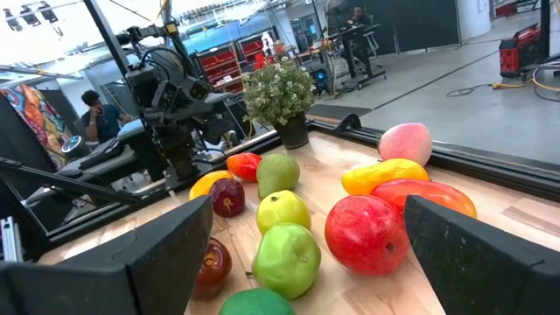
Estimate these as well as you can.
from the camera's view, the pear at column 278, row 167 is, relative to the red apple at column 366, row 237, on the left.
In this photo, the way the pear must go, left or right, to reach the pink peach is right.
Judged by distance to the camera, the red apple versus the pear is closer.
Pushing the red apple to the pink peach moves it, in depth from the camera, farther
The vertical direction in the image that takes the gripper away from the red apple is up.
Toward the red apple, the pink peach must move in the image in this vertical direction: down.
